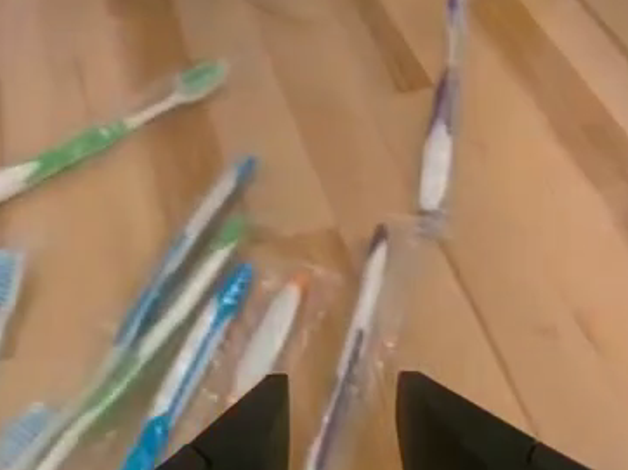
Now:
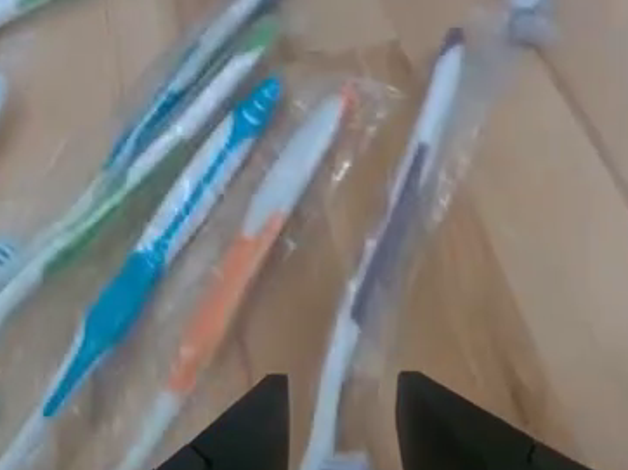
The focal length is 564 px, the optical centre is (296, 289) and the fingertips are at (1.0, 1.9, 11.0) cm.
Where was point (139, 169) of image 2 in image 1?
[146, 349]
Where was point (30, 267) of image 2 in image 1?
[69, 436]
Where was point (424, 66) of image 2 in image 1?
[357, 253]
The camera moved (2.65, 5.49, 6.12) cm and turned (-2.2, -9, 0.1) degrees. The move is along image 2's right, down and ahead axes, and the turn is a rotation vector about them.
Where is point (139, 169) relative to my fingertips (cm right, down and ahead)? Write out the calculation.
Match in image 1: (146, 349)
Lens distortion: small
Corrected for the turn = (146, 349) rotated by (2.2, 9, -0.1) degrees = (238, 326)
Shift in y = 326 − 169 = 157 px
Pixels from centre = 326 − 289 = 37 px
Depth = (focal length × move down − pixels from centre × move ahead) ÷ shift = (564 × 5.49 − 37 × 6.12) ÷ 157 = (3096.36 − 226.44) ÷ 157 = 2869.92 ÷ 157 = 18.3 cm
Right of the camera = (x − centre x) × depth ÷ focal length = (139 − 296) × 18.3 ÷ 564 = -5.1 cm
Down from the camera = (y − centre y) × depth ÷ focal length = (169 − 289) × 18.3 ÷ 564 = -3.9 cm
From the fingertips = (right, down, depth) − fingertips = (-5.1, -3.9, 18.3) − (1.0, 1.9, 11.0) = (-6.1, -5.8, 7.3) cm
Would closing now pinch that exact spot? no
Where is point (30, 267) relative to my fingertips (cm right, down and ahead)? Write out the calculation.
Match in image 1: (69, 436)
Lens distortion: small
Corrected for the turn = (69, 436) rotated by (2.2, 9, -0.1) degrees = (168, 407)
Shift in y = 407 − 267 = 140 px
Pixels from centre = 407 − 289 = 118 px
Depth = (focal length × move down − pixels from centre × move ahead) ÷ shift = (564 × 5.49 − 118 × 6.12) ÷ 140 = (3096.36 − 722.16) ÷ 140 = 2374.2 ÷ 140 = 17.0 cm
Right of the camera = (x − centre x) × depth ÷ focal length = (30 − 296) × 17.0 ÷ 564 = -8.0 cm
Down from the camera = (y − centre y) × depth ÷ focal length = (267 − 289) × 17.0 ÷ 564 = -0.7 cm
From the fingertips = (right, down, depth) − fingertips = (-8.0, -0.7, 17.0) − (1.0, 1.9, 11.0) = (-9.0, -2.6, 6.0) cm
Would closing now pinch that exact spot? no
